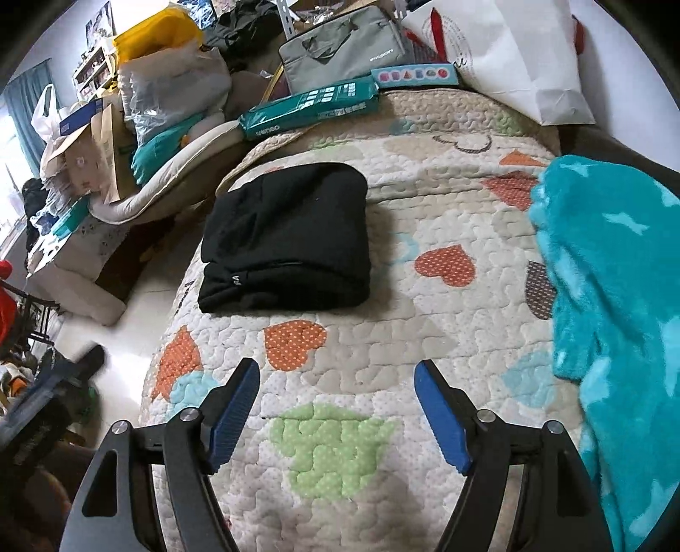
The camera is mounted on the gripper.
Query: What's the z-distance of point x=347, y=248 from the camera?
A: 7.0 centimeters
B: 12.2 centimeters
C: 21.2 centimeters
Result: C
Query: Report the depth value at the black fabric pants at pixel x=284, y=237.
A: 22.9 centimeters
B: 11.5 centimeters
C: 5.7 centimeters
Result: A
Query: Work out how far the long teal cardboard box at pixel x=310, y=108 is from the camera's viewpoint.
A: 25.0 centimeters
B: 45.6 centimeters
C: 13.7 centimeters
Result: B
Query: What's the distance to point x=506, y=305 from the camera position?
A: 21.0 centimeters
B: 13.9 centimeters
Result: A
